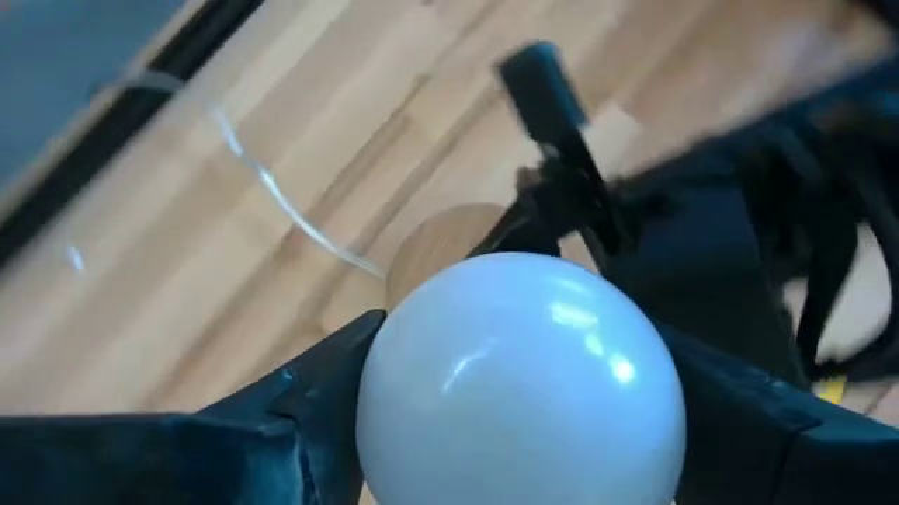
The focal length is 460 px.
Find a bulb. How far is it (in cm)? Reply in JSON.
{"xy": [523, 397], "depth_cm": 7.3}
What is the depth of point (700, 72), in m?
0.406
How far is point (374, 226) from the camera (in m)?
0.368
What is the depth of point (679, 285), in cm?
12.0
